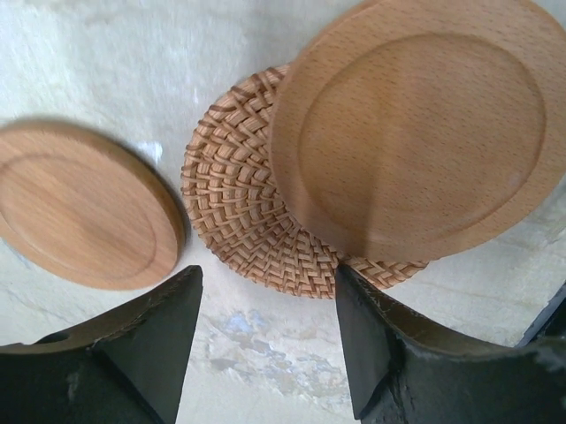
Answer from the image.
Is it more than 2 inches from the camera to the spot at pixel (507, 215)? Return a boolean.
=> True
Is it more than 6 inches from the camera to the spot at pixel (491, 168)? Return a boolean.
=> False
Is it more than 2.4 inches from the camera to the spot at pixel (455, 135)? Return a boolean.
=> True
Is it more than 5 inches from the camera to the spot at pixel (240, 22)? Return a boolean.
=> False
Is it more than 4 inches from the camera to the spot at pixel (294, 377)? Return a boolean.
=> True
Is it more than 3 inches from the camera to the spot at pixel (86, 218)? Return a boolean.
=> True
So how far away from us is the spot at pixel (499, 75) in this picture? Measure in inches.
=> I'd say 3.6 inches.
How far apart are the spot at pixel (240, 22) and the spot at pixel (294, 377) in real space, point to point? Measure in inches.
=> Straight line: 8.3 inches.
